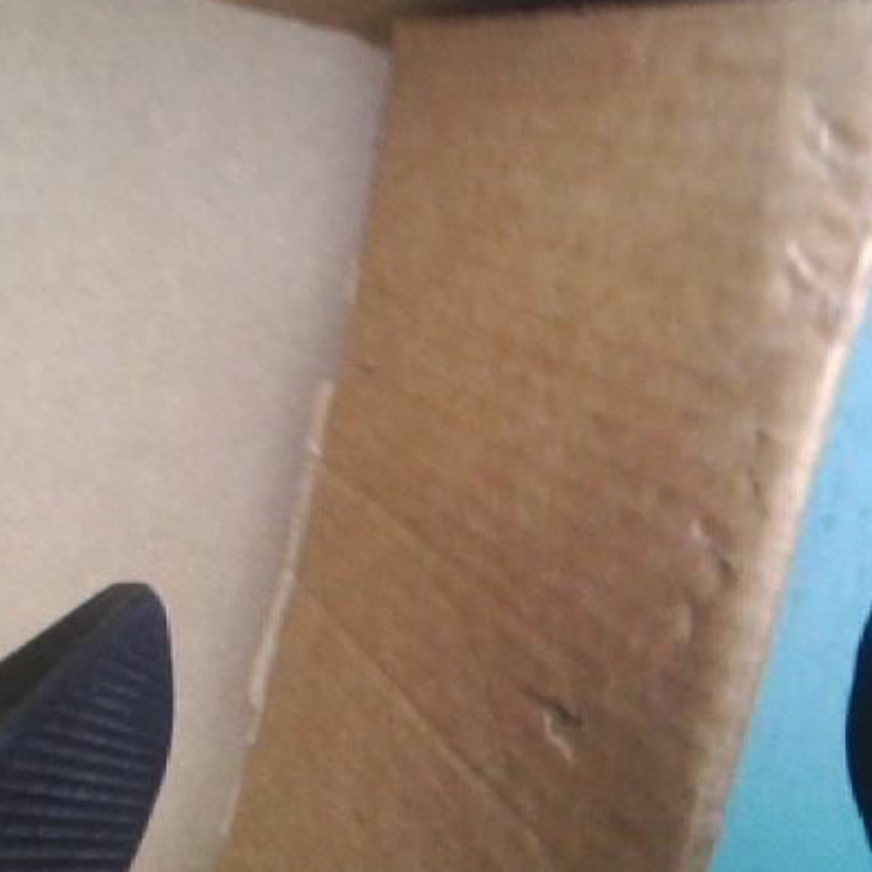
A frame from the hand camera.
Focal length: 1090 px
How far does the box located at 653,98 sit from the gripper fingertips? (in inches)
2.6in.
